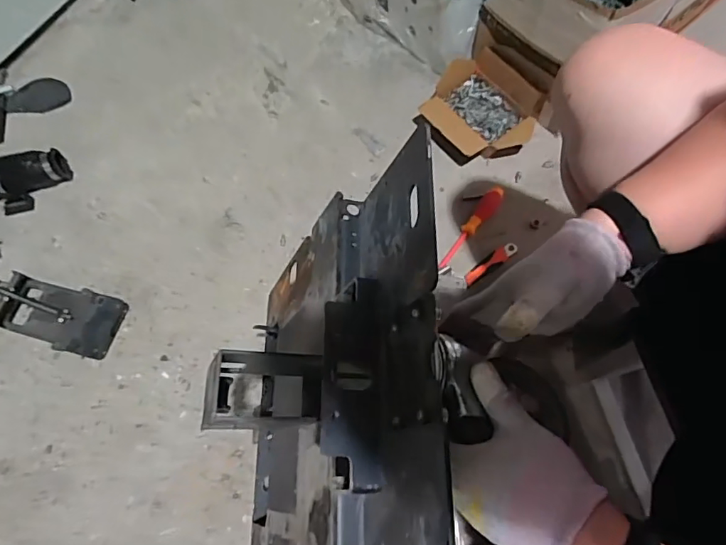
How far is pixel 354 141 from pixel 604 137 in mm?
627

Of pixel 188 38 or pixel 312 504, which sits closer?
pixel 312 504

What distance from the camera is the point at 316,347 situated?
21.64 inches

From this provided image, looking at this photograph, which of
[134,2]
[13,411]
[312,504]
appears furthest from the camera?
[134,2]

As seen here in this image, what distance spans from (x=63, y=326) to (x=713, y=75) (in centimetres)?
97.9

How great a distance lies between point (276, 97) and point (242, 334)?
52.5 centimetres

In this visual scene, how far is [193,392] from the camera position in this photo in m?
0.872

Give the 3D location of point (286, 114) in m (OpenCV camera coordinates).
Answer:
(-0.161, -0.335, 1.079)

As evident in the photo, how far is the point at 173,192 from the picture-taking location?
1026mm

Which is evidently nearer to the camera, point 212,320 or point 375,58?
point 212,320

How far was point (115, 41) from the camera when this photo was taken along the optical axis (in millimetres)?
1149

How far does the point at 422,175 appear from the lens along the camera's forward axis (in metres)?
0.418

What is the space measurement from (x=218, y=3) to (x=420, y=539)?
1.235 metres

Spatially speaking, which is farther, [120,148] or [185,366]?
[120,148]

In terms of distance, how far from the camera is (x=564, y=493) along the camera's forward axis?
1.056ft

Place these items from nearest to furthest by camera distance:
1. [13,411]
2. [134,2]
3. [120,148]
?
[13,411] < [120,148] < [134,2]

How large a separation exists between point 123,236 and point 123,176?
0.135 metres

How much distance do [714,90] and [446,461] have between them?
39.8 cm

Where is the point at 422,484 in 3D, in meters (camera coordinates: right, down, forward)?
(0.041, 0.147, 0.348)

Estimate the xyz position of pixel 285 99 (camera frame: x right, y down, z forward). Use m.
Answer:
(-0.166, -0.373, 1.092)

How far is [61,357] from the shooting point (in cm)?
90.8

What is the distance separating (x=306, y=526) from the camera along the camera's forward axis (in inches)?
18.77

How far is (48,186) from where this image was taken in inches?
40.39
